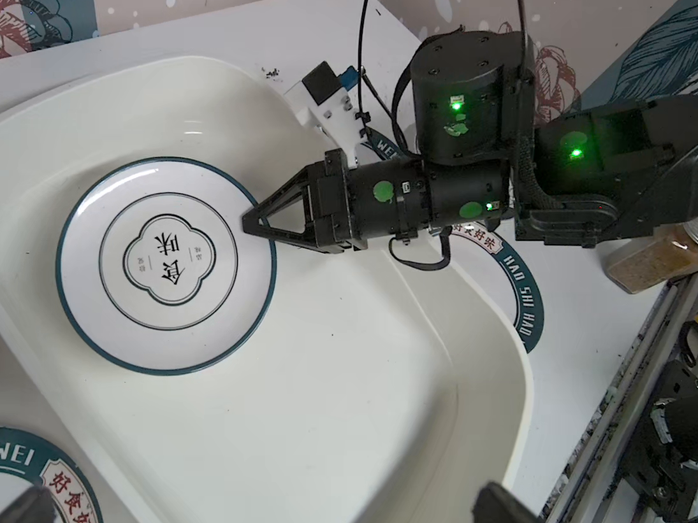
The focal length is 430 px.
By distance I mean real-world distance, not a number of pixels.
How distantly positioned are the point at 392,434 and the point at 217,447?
16.6cm

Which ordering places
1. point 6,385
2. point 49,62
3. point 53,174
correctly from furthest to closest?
point 49,62
point 53,174
point 6,385

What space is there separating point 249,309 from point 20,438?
19.7 centimetres

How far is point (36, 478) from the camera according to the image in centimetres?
27.2

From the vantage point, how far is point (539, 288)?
61.5 centimetres

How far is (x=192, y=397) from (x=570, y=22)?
740mm

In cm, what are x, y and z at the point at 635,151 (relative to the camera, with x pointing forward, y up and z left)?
(29.4, 6.1, -16.4)

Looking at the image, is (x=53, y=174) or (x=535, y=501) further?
(x=535, y=501)

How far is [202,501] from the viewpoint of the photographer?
320mm

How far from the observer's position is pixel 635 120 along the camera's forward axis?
304mm

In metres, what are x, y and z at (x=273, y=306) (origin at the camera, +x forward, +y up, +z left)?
(0.427, -0.042, 0.078)

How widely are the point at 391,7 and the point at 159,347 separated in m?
0.815

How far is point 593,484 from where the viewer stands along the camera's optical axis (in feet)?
1.656

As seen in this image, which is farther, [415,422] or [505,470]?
[415,422]

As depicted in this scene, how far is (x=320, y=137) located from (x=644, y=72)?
566 mm

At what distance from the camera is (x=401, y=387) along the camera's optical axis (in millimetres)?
448

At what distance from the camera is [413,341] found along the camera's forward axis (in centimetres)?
47.4

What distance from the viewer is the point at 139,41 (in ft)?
1.732

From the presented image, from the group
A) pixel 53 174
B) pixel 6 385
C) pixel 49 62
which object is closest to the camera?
pixel 6 385

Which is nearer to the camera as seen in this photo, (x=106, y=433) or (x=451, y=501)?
(x=106, y=433)

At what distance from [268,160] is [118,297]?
0.743 ft

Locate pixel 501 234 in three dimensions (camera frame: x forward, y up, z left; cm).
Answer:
(63.6, 3.5, -19.6)

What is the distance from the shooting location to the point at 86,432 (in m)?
0.234
